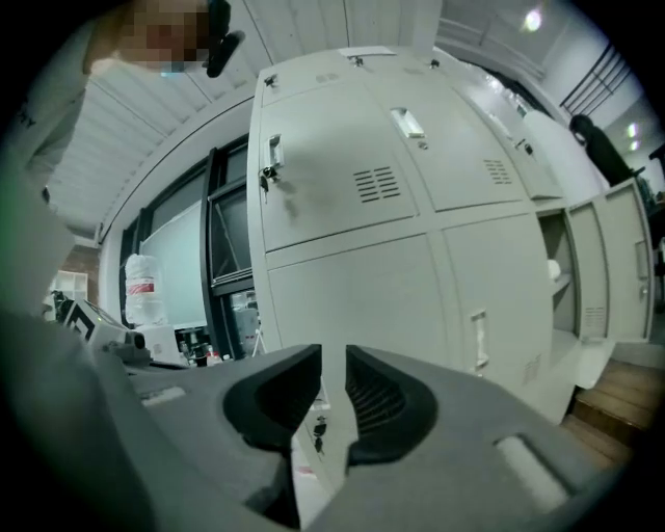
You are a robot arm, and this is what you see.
In terms of distance from the camera, does pixel <266, 165> exceed pixel <384, 307>?
Yes.

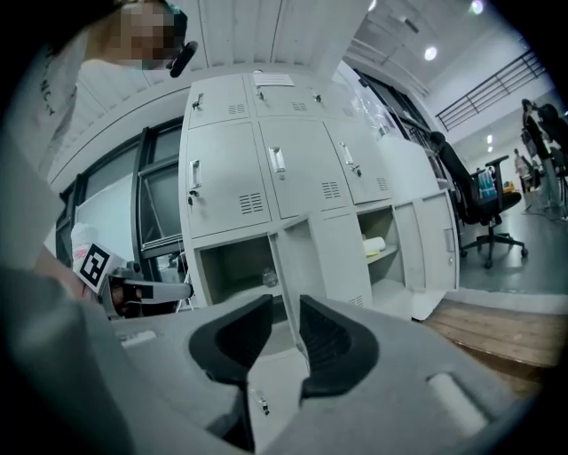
In terms of distance from the camera, does pixel <162, 195> exceed pixel <248, 182>?
Yes.

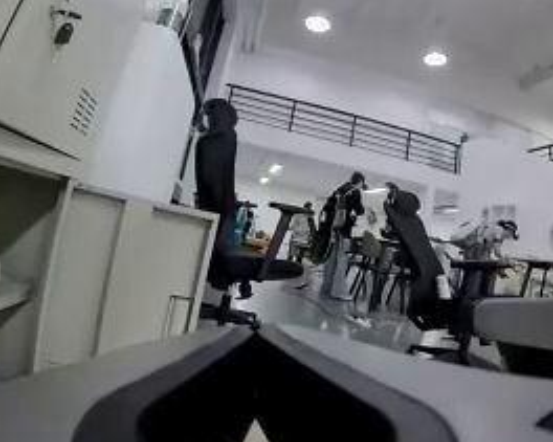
In terms of distance from the camera, does pixel <7, 193> exceed pixel <26, 5>?
Yes.

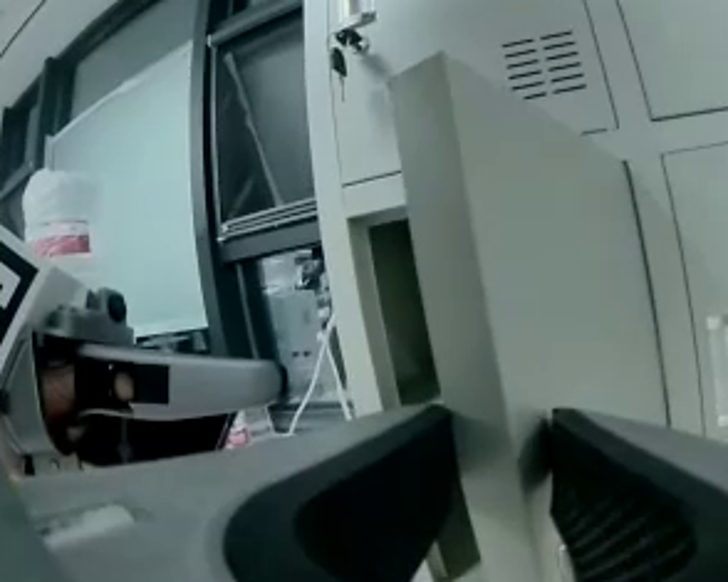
In terms of distance from the camera, does pixel <362, 35> exceed pixel <276, 90>?
No.

